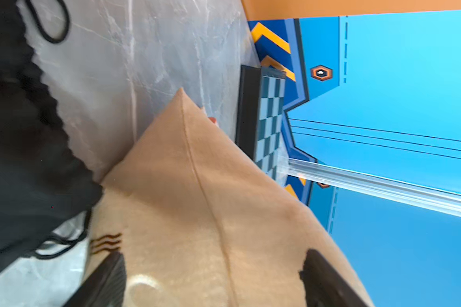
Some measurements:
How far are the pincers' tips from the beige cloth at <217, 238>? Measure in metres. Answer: 0.064 m
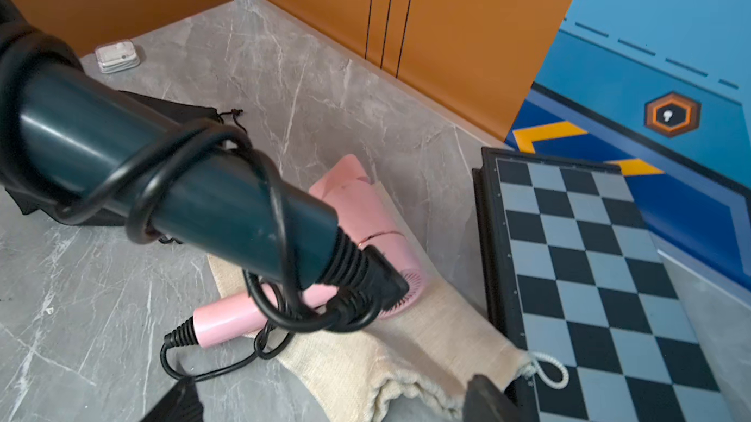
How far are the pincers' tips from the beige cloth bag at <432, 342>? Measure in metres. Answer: 0.256 m
